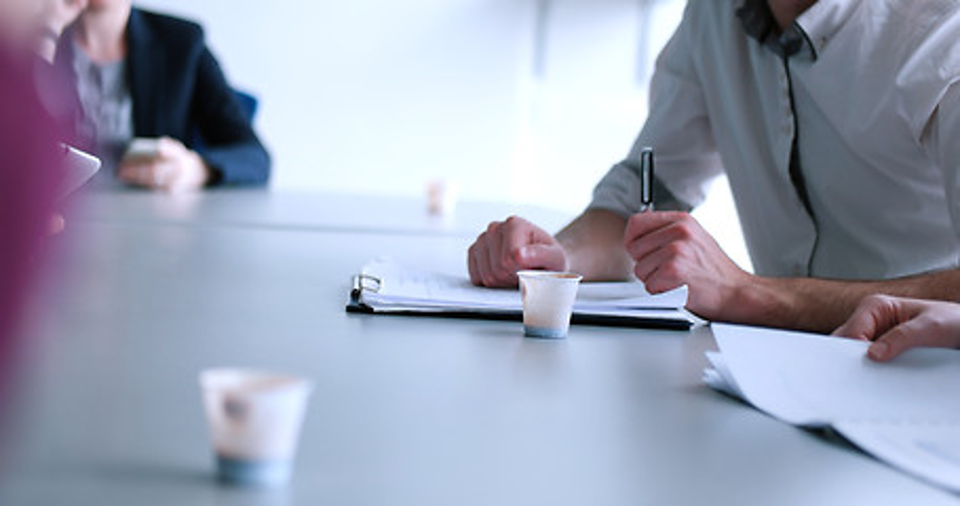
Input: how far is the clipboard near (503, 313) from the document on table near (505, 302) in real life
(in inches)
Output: Close to 0.6 in.
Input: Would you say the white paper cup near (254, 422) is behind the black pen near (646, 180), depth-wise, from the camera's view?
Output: no
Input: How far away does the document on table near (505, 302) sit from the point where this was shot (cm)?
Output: Depth: 132.2 cm.
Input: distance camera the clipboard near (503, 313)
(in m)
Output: Roughly 1.310 m.
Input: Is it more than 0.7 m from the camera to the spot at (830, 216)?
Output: yes
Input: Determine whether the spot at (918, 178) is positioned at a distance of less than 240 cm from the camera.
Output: yes
